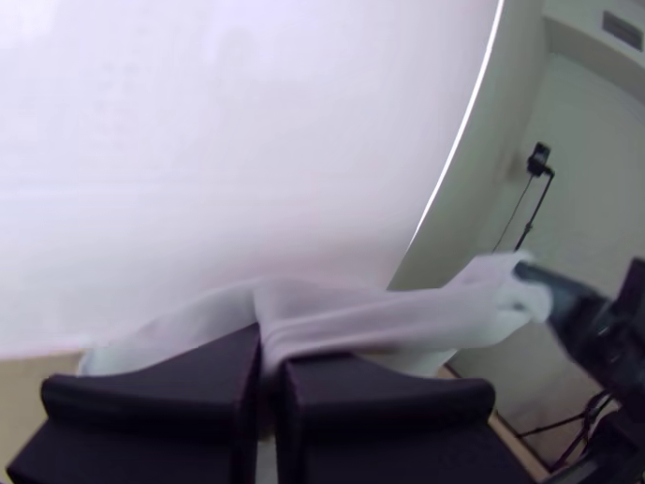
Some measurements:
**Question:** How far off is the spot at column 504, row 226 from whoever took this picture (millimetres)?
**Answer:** 1681 millimetres

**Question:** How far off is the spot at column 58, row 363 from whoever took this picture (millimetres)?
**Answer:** 304 millimetres

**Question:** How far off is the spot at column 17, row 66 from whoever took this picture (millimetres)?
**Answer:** 159 millimetres

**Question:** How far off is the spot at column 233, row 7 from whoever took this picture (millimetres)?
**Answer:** 283 millimetres

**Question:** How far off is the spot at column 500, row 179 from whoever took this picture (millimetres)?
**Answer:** 1525 millimetres

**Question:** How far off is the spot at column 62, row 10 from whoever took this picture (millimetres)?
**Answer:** 162 millimetres

